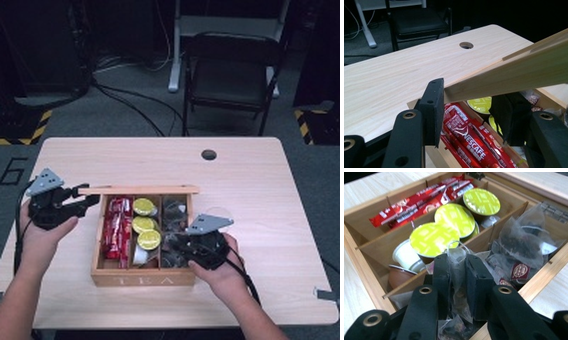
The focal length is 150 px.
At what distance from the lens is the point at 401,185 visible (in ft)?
1.21

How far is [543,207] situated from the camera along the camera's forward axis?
0.667 ft

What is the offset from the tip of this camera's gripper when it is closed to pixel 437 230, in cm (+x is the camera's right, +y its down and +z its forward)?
(-1.9, -3.4, 5.3)

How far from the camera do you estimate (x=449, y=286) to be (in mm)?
77

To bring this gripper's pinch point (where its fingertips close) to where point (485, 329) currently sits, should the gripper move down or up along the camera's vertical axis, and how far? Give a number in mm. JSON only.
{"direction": "down", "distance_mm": 38}

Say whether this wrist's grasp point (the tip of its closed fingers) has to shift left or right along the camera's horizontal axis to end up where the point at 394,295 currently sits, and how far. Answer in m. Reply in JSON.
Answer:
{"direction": "left", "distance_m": 0.052}

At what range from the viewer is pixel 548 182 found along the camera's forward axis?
1.287 ft

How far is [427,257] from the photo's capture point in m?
0.14

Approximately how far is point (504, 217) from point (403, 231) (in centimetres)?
12.3

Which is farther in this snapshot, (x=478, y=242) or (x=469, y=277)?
(x=478, y=242)

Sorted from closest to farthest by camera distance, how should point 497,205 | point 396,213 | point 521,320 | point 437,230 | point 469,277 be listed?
point 521,320 → point 469,277 → point 437,230 → point 396,213 → point 497,205

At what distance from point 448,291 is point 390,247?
132 millimetres

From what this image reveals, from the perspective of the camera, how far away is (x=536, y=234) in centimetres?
18.8

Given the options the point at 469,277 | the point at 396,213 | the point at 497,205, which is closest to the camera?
the point at 469,277

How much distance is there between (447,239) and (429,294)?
96 millimetres

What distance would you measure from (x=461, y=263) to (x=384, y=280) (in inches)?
5.81

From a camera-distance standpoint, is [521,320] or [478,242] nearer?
[521,320]

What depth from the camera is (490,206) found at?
0.682 ft

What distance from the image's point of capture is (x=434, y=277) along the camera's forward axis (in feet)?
0.25

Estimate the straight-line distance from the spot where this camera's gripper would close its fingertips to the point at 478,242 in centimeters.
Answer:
7.6

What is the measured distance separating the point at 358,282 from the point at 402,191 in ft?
0.49

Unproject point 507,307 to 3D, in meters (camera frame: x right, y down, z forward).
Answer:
(0.020, 0.020, 0.061)

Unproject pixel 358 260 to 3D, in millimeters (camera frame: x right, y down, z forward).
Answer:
(-98, 5, 144)

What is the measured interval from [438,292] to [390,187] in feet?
1.24

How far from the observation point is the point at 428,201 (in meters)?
0.21

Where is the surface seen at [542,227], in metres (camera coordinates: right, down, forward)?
(0.103, -0.034, 0.192)
